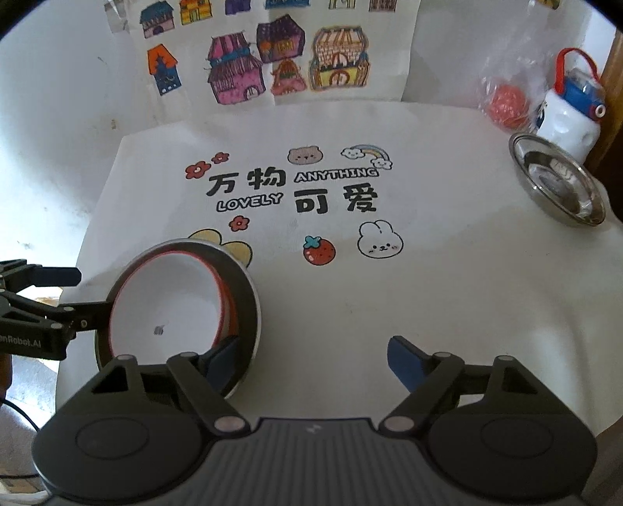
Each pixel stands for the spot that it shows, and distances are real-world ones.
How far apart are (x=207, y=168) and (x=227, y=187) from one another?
0.05 m

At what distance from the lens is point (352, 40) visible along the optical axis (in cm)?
28.8

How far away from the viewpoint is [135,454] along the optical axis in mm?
40

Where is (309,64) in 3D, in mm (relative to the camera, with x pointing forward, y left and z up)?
(316, 6, 277)

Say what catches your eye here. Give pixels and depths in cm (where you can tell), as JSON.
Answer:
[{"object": "wider dark dish", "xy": [245, 296], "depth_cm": 16.1}, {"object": "red strap", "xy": [560, 72]}, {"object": "white bowl", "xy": [168, 308], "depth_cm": 16.0}, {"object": "steel bowl", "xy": [557, 183]}]

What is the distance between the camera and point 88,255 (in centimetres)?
25.2

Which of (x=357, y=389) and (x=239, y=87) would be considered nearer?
(x=357, y=389)

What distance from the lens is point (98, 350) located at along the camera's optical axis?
151 mm

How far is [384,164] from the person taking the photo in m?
0.30

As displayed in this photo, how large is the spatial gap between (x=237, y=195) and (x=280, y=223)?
0.06 meters

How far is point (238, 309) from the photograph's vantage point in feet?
0.51

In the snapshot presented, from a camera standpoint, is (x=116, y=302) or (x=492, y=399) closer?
(x=492, y=399)

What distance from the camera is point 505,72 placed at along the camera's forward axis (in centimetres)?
28.8

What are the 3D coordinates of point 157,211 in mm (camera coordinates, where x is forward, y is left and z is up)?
(274, 170, 64)

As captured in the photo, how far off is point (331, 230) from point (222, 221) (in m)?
0.10

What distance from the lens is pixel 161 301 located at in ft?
0.53

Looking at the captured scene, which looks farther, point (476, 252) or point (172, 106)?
point (172, 106)

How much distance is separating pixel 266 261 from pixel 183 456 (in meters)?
0.20
